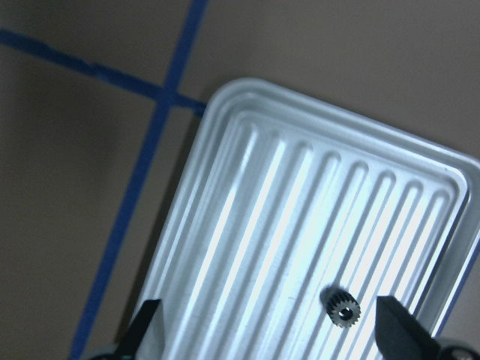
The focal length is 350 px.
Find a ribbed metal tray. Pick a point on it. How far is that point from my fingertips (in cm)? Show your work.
Where the fingertips would meet: at (267, 305), depth ~ 16.0 cm
Ribbed metal tray: at (304, 196), depth ~ 23.9 cm
Ahead = object depth - fingertip depth = 23.9 - 16.0 = 7.9 cm
Right of the fingertips ~ 3.1 cm
Down from the fingertips ~ -4.6 cm
Distance = sqrt(ahead**2 + right**2 + down**2) = sqrt(7.9**2 + 3.1**2 + (-4.6)**2) = 9.7 cm
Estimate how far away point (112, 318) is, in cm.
24.8
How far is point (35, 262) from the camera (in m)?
0.243
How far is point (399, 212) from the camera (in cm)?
24.1
